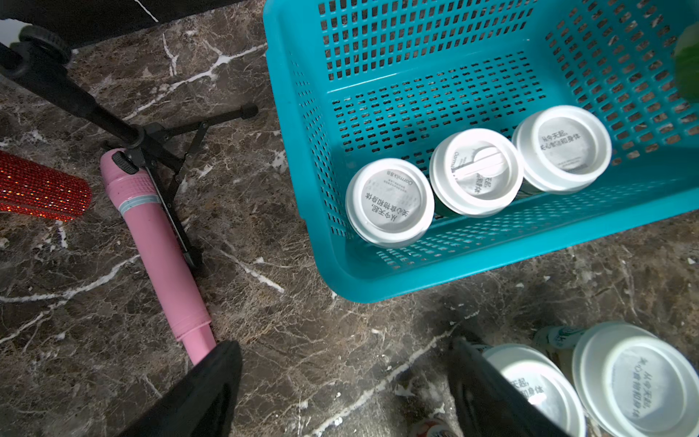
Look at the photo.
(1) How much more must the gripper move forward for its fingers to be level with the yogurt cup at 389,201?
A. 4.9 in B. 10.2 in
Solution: A. 4.9 in
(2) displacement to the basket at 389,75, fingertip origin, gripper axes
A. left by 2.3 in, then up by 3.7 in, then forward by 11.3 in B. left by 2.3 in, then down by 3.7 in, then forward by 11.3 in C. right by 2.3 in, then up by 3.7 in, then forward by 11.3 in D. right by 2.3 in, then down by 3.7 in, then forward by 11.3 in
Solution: C. right by 2.3 in, then up by 3.7 in, then forward by 11.3 in
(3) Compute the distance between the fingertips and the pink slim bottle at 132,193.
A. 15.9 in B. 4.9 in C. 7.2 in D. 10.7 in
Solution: D. 10.7 in
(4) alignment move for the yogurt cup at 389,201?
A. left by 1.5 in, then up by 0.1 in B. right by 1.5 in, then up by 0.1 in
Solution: B. right by 1.5 in, then up by 0.1 in
